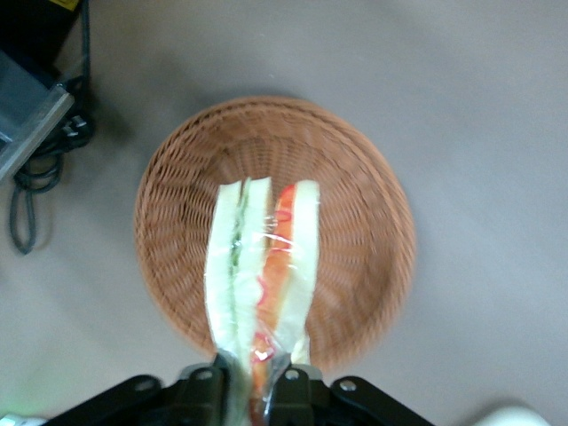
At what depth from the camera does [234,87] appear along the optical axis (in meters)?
0.374

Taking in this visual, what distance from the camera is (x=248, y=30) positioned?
35.9 cm

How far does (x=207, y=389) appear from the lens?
0.107 meters

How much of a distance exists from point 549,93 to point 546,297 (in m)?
0.197

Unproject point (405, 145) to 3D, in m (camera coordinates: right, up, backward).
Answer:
(0.120, 0.072, -0.346)

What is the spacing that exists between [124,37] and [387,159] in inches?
12.84

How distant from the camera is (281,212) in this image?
0.151 metres

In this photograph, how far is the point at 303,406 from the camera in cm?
9.3

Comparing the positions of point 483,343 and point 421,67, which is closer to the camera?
point 421,67

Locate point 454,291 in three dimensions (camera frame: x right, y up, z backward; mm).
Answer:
(178, -78, -363)

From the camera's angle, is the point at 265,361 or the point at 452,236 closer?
the point at 265,361

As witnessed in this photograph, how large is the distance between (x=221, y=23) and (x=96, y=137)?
0.208 metres

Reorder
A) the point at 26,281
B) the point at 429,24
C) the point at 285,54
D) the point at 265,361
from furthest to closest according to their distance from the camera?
the point at 26,281 > the point at 285,54 > the point at 429,24 > the point at 265,361

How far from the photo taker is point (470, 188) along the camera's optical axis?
34.0 centimetres

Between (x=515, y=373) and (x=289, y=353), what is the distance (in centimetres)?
35.9

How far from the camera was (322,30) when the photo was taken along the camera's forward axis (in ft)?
1.125

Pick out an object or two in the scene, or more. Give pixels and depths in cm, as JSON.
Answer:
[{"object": "basket", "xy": [355, 205], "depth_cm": 35.9}, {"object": "sandwich", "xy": [263, 265], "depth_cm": 13.9}]

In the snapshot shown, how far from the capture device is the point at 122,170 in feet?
1.399
